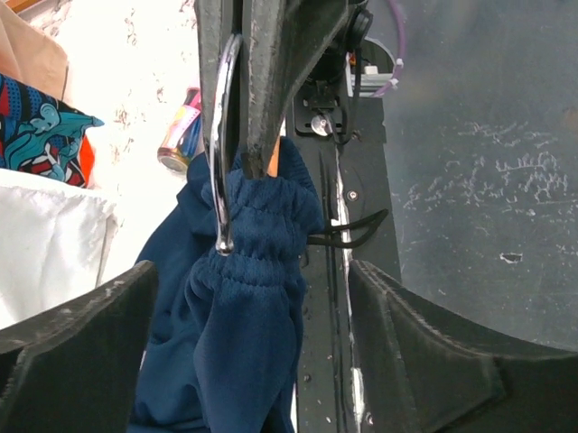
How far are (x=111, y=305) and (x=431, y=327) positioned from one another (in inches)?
3.16

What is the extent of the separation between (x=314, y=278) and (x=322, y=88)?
0.241 m

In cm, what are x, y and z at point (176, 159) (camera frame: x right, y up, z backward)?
(-12.4, 6.3, -42.7)

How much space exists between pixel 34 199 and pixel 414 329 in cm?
33.1

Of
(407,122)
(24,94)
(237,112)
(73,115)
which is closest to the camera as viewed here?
(237,112)

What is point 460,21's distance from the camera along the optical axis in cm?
56.7

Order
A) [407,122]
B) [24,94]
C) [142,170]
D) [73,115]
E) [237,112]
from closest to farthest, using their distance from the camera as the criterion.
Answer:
[237,112], [24,94], [73,115], [142,170], [407,122]

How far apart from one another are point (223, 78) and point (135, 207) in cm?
39.3

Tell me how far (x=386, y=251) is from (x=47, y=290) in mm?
357

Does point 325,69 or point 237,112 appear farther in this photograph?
point 325,69

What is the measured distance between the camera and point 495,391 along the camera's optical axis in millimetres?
57

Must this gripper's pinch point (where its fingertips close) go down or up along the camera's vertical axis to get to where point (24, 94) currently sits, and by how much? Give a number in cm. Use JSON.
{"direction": "up", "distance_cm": 12.7}

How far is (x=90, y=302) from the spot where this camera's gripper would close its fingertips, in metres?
0.063

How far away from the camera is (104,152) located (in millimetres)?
461

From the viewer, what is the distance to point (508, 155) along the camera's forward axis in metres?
0.505

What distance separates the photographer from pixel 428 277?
0.446 meters

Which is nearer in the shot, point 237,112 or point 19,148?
point 237,112

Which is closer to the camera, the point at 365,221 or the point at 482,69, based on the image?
the point at 365,221

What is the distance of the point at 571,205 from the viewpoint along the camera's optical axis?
49.1 cm

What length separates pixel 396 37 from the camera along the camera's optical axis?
550 millimetres

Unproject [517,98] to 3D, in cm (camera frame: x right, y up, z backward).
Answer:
(30.5, 15.8, -53.3)

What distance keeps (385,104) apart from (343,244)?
0.654 ft

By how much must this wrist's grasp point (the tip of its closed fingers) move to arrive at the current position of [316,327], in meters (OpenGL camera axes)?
(0.042, -0.099, -0.271)

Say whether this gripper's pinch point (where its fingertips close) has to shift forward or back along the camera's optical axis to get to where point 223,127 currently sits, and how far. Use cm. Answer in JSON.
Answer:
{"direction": "back", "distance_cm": 6.1}

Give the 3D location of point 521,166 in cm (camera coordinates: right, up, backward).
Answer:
(29.2, 6.3, -50.1)

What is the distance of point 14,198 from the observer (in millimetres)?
293

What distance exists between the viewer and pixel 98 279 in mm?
412
